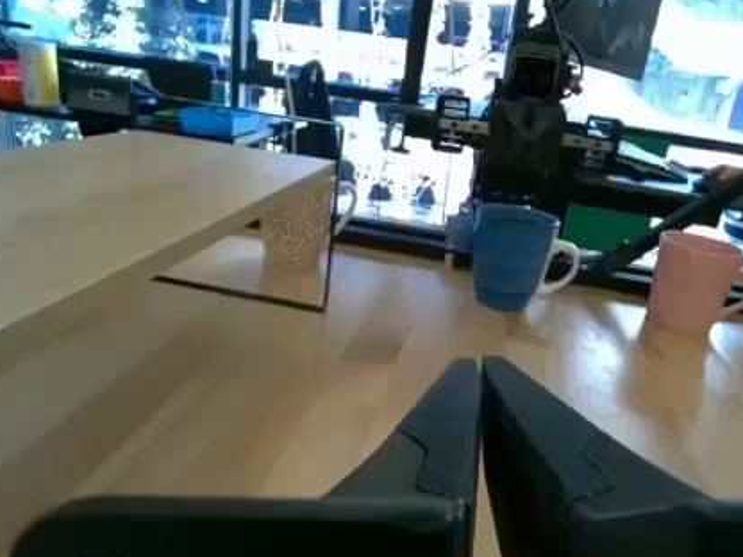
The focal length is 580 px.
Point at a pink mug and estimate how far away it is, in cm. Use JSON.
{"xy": [699, 265], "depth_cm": 63.2}
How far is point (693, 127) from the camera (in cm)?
243.1
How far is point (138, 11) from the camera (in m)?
2.49
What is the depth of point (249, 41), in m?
2.50
